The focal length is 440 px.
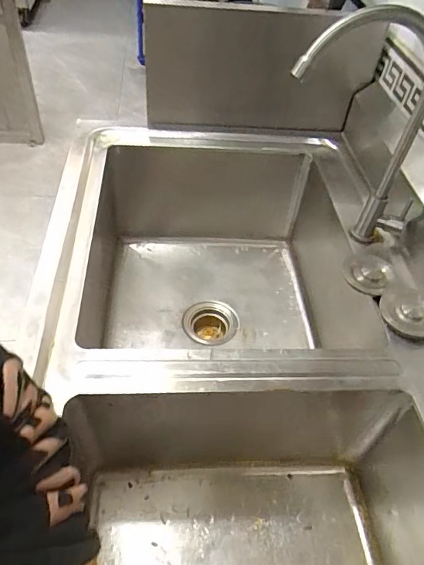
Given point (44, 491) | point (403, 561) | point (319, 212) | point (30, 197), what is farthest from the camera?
point (30, 197)

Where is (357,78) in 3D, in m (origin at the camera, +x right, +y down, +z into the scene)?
(0.283, -0.398, 0.883)

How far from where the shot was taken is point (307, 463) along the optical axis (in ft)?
2.27

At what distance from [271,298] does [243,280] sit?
0.246 ft

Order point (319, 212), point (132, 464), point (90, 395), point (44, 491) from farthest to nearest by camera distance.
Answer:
point (319, 212) → point (132, 464) → point (90, 395) → point (44, 491)

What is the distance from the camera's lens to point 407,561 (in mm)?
538

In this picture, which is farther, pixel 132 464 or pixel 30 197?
pixel 30 197

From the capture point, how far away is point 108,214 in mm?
1037

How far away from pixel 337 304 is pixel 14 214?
136.8 centimetres

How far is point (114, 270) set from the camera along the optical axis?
938 mm

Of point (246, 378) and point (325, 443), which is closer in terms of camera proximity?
point (246, 378)

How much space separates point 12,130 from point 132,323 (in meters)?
1.72

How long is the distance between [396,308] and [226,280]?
0.43 m

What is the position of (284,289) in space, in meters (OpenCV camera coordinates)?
(0.158, 0.015, 0.965)

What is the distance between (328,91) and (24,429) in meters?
0.80

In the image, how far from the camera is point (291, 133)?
0.95 meters

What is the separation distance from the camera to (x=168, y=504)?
2.124 ft

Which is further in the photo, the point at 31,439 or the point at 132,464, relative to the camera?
the point at 132,464

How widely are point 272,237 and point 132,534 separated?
70.3 cm

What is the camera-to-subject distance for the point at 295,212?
1.02 meters

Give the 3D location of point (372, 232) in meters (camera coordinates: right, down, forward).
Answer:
(0.261, -0.080, 0.723)

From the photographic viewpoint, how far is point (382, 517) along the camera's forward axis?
58.9 cm

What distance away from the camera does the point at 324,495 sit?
0.67 m
